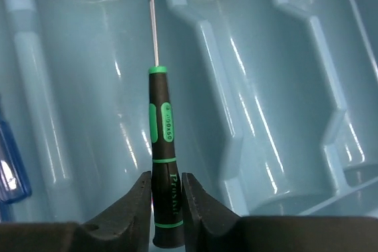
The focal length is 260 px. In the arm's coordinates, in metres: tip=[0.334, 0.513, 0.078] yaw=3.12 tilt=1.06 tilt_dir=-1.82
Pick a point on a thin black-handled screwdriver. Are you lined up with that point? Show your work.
Thin black-handled screwdriver: pixel (163, 143)
Going straight down, the gripper lands at: (165, 179)
Offset right in the image ≈ -0.007 m
Offset up in the image ≈ 0.017 m
Image right, in the arm's axes = (cos(yaw), sin(yaw)) = (cos(3.12), sin(3.12)) = (-1.000, 0.022)
Image up, in the arm's axes = (-sin(yaw), cos(yaw)) = (-0.022, -1.000)
Move = offset right × image right + offset up × image up = -0.007 × (-1.000, 0.022) + 0.017 × (-0.022, -1.000) = (0.007, -0.017) m
Goal = tip + move = (0.334, 0.513) + (0.007, -0.017) = (0.341, 0.496) m
Distance to move = √(0.007² + (-0.017)²) = 0.018 m
Lined up (within 0.02 m)? 0.018 < 0.02, so yes
